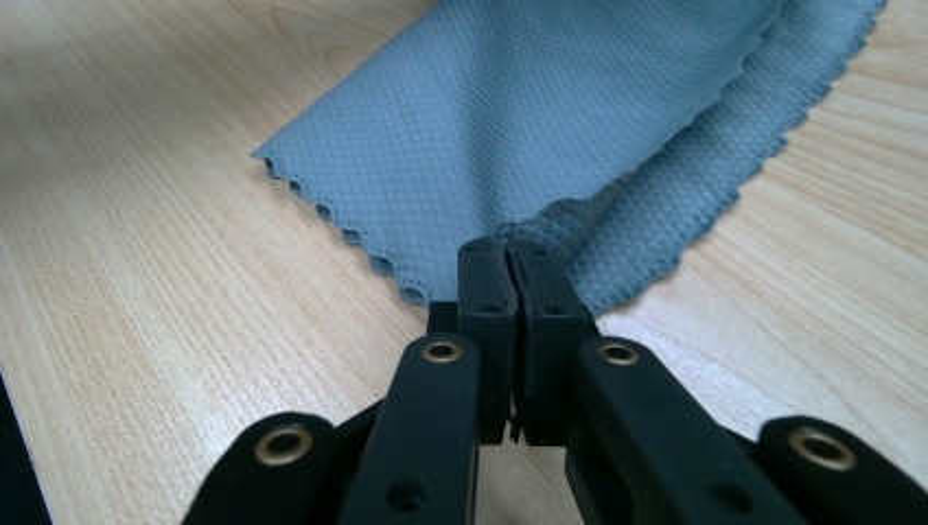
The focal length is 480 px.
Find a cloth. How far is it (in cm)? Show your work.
Position in the image: (567, 125)
Opposite edges: (257, 156), (767, 156)
Span in pixels = 767 - 257 = 510 px
Actual span ≈ 15.2 cm
Distance from the camera = focal length * actual span / span in pixels = 480 * 15.2 / 510 = 14.3 cm
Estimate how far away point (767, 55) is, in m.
0.15
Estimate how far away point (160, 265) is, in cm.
13.7
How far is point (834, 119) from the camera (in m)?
0.14
